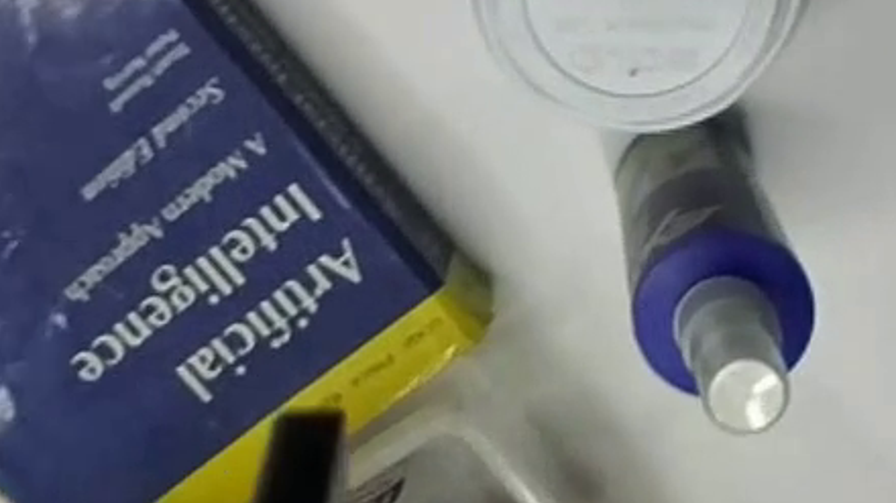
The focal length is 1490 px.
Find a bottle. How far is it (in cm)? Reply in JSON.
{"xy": [709, 263], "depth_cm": 40.7}
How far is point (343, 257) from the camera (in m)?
0.512
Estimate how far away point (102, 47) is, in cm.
49.6
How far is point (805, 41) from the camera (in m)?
0.532
